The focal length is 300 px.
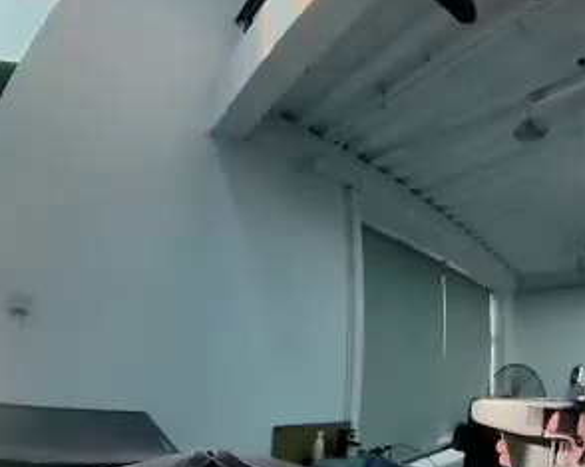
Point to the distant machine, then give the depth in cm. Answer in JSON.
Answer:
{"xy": [32, 450], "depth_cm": 36.7}

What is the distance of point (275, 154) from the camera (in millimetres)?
2068

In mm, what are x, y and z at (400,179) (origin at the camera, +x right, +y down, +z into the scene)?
(946, -479, 2722)

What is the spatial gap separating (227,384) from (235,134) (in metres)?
1.446

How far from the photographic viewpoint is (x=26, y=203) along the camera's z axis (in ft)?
3.338

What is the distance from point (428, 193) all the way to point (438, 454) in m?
2.600

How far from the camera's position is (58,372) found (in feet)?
2.914

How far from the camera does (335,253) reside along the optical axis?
214.9cm

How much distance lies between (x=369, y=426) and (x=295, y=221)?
5.592 ft

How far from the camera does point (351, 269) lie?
218.7 cm

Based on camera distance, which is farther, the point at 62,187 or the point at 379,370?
the point at 379,370

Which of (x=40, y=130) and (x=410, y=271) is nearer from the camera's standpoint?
(x=40, y=130)

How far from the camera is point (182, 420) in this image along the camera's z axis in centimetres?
115.4

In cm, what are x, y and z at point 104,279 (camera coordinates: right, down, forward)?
(-82.6, 17.8, 114.3)

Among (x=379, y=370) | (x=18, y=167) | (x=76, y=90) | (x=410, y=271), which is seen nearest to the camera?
(x=18, y=167)

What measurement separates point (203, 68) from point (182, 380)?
196.7cm

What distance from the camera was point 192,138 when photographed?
1.686 metres

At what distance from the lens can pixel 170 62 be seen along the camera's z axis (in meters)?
1.774
